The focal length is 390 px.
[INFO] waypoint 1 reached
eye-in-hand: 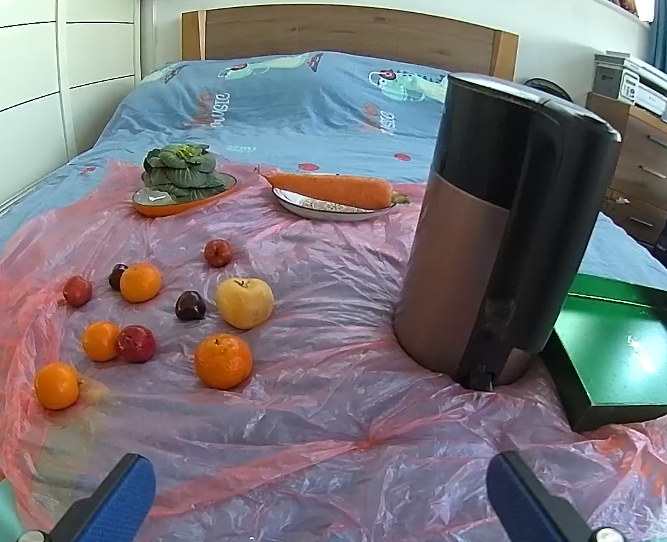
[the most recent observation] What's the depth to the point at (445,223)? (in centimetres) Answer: 28.1
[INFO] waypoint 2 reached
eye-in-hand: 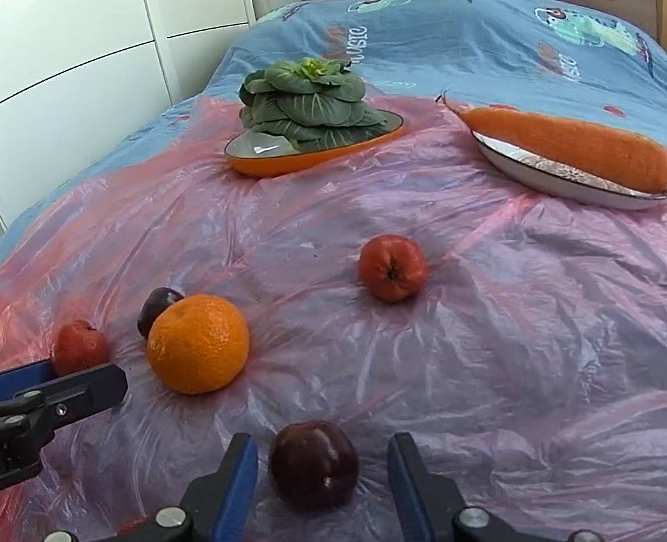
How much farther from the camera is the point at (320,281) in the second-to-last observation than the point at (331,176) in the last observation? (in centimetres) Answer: 12.7
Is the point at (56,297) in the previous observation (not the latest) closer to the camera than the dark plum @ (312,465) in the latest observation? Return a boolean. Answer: False
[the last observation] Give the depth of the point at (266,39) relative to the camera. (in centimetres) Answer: 99.0
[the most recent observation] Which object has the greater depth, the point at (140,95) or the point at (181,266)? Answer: point at (140,95)
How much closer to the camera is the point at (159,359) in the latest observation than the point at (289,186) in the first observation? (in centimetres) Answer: 44.0
